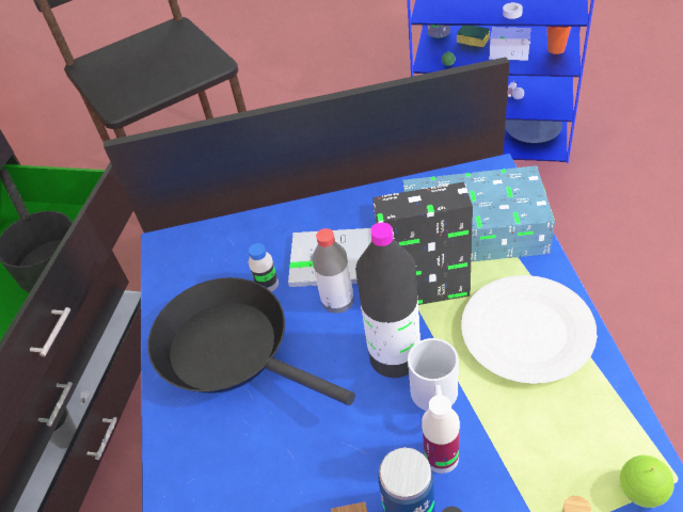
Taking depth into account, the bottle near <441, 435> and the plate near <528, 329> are 32 centimetres apart.
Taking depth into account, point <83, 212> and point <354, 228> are 60 centimetres apart.
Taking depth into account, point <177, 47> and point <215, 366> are 138 centimetres apart.
